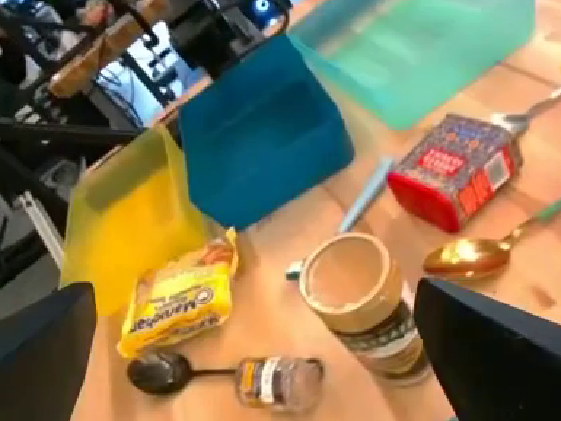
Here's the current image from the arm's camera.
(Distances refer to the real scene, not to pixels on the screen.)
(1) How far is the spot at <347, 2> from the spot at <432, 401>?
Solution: Approximately 55.9 centimeters
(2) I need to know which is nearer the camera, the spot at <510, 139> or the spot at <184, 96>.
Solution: The spot at <510, 139>
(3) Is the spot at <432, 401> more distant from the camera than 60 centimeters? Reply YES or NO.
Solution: NO
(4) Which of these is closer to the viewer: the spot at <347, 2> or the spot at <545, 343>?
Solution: The spot at <545, 343>
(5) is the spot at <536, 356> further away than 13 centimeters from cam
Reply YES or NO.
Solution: NO
